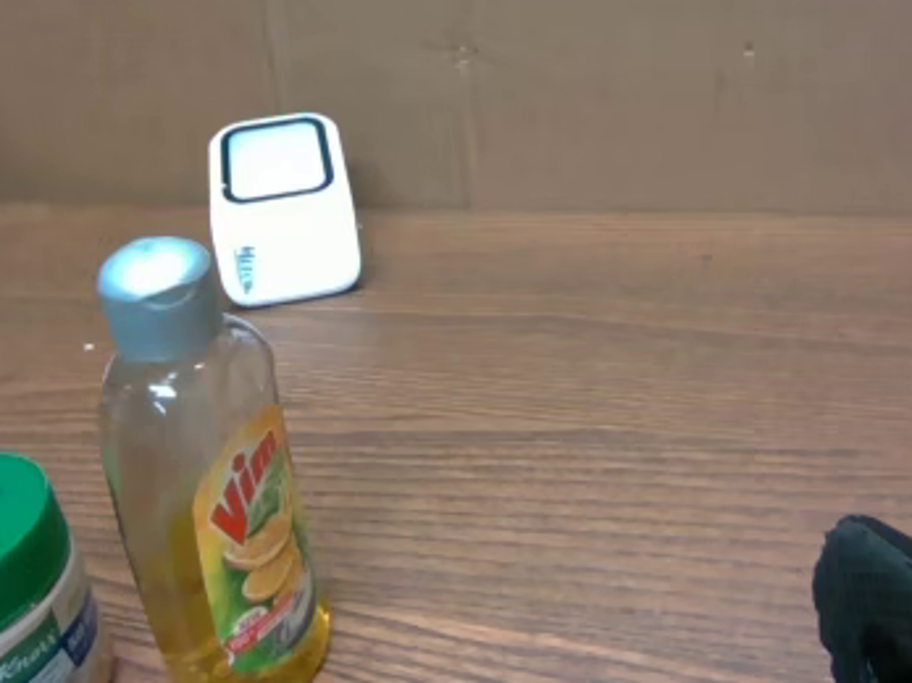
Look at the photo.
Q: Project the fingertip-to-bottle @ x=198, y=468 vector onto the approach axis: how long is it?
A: ~11.9 centimetres
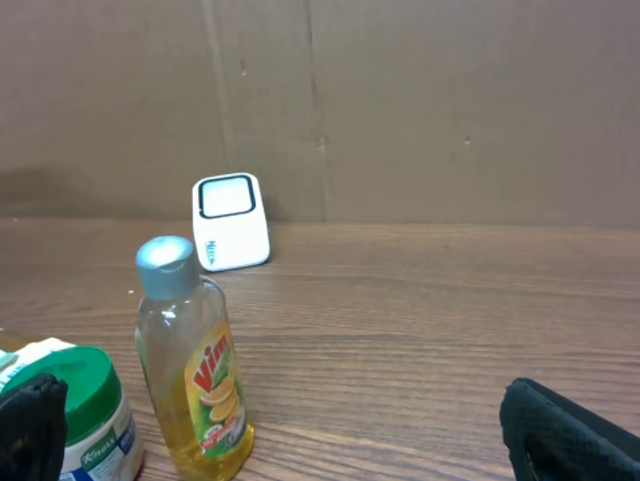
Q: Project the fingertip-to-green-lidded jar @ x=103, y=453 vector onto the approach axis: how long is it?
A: ~11.0 centimetres
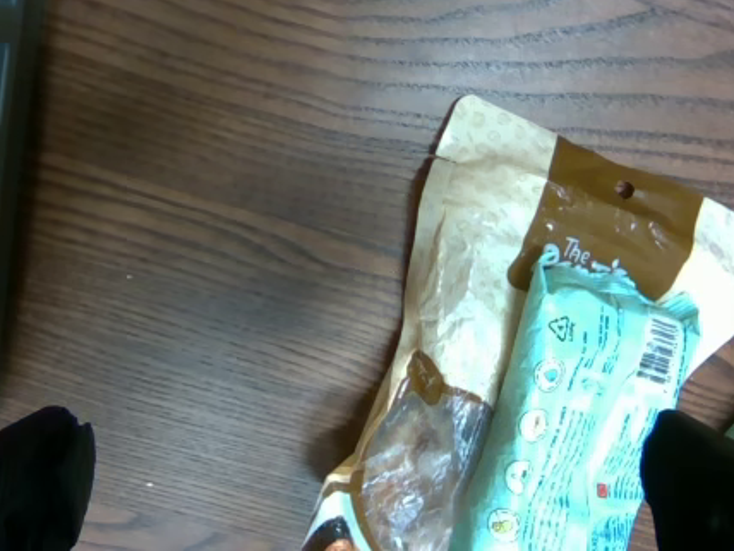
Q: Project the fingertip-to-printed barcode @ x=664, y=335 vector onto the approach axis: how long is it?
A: ~10.7 centimetres
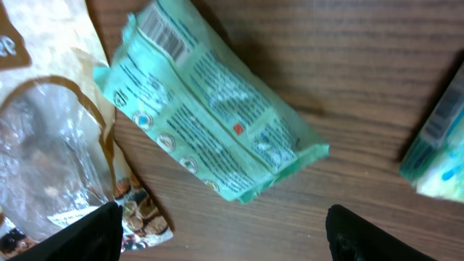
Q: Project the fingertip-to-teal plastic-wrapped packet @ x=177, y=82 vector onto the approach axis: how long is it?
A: ~5.0 centimetres
